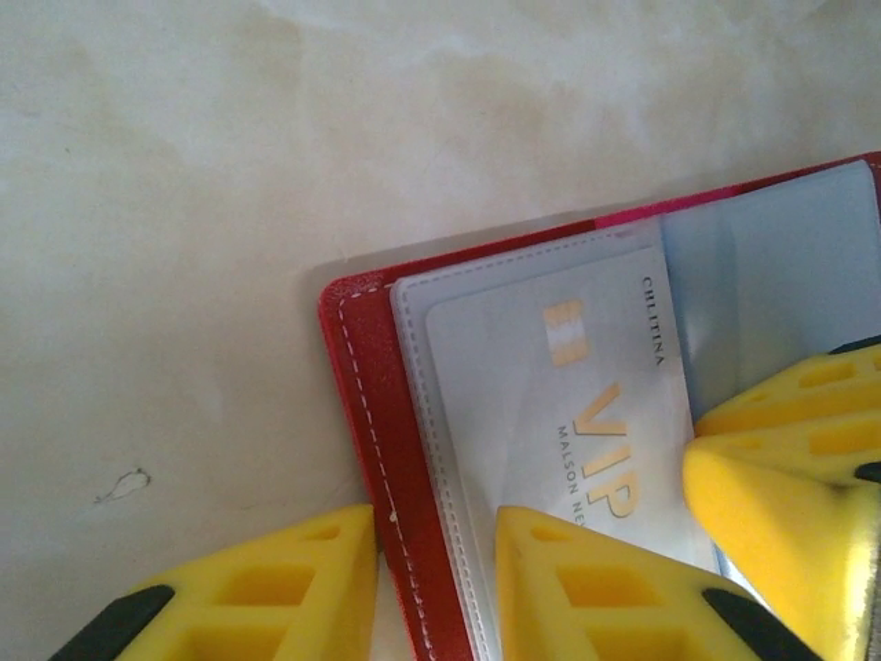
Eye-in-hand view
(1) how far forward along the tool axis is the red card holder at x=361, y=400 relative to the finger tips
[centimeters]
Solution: Around 0.6 centimeters.
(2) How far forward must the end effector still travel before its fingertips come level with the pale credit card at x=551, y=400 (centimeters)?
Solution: Around 1.5 centimeters.
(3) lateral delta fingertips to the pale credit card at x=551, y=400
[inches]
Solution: 0.8 inches right.
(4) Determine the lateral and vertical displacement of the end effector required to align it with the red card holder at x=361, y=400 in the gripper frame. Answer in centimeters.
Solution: 1.2 centimeters left and 2.3 centimeters up.
